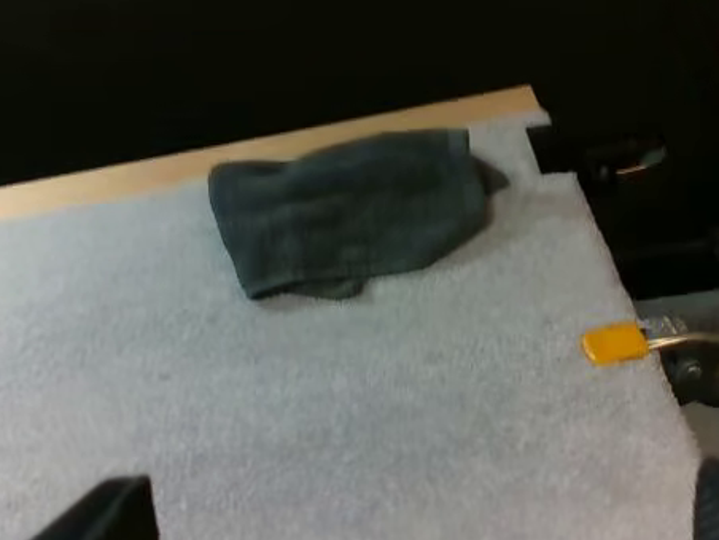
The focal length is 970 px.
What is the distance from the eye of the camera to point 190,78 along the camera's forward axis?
1.209 metres

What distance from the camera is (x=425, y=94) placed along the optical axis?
1.204 meters

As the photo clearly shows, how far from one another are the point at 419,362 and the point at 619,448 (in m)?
0.133

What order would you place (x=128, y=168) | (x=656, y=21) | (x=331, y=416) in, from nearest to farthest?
(x=331, y=416) → (x=128, y=168) → (x=656, y=21)

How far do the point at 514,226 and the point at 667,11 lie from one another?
642 millimetres

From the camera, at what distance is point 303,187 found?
0.667m

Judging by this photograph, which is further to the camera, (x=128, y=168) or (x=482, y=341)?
(x=128, y=168)

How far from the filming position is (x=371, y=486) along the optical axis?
0.517 m

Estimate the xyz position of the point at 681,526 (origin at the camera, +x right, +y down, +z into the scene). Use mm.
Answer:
(155, 123, 465)

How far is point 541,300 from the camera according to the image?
611mm

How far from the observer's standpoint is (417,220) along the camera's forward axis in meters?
0.663

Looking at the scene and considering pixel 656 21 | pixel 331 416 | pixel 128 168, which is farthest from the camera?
pixel 656 21

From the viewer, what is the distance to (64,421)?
1.976ft

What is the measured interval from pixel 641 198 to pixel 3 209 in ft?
2.479

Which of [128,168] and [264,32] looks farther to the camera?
[264,32]

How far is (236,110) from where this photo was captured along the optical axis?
1.212 m

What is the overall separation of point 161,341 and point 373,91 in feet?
2.091

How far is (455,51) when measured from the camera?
3.931ft

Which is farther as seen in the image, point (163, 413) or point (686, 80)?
point (686, 80)

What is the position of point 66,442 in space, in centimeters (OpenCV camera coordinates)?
(-17.7, 10.4, 58.8)

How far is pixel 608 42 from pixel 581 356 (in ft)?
2.385

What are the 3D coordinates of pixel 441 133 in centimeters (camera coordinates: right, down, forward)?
(6.0, -10.0, 70.9)

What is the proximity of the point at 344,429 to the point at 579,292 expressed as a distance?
0.577ft
